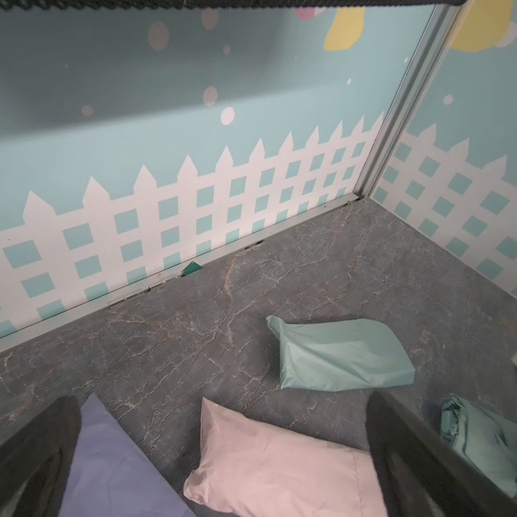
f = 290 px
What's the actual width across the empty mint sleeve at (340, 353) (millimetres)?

Probably around 84 millimetres.

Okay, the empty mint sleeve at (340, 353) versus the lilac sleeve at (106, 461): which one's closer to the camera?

The lilac sleeve is nearer the lens.

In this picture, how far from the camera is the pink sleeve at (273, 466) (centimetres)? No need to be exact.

The pink sleeve at (273, 466) sits about 26 centimetres away.

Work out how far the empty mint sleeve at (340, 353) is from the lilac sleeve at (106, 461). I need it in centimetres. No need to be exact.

Close to 27 centimetres.

